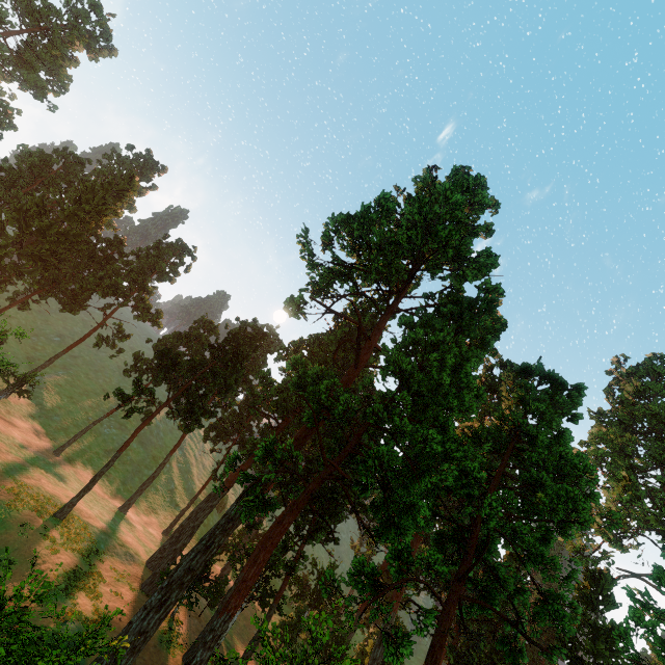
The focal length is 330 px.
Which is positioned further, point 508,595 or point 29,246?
point 29,246

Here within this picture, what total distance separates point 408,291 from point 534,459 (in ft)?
75.1

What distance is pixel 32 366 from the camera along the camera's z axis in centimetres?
5475

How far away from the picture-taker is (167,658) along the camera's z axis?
2283 cm

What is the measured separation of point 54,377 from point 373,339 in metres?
55.7

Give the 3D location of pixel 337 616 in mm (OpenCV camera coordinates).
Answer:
(561, 34081, 39875)

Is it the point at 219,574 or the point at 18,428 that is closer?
the point at 18,428

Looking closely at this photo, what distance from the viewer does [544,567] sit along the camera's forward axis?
627 inches

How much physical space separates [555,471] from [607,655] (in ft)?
72.7

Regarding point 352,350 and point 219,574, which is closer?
point 352,350

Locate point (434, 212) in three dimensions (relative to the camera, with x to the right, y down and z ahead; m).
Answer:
(8.72, -10.22, 28.33)

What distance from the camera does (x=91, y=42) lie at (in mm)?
66375

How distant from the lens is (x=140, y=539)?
3628 cm

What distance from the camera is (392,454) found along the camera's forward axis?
1862cm

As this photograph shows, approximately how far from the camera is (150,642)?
75.3 ft

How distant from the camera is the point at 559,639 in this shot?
29.8 metres

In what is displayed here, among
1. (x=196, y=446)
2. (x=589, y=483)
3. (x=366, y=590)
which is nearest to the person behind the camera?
(x=366, y=590)

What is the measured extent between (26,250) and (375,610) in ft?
190

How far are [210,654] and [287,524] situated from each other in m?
4.97

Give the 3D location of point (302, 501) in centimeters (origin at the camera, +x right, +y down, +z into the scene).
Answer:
(-143, 816, 1608)

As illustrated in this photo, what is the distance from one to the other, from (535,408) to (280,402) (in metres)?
23.5

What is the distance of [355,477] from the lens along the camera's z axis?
3197cm

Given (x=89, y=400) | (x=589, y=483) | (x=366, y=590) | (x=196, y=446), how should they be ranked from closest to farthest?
(x=366, y=590), (x=589, y=483), (x=89, y=400), (x=196, y=446)
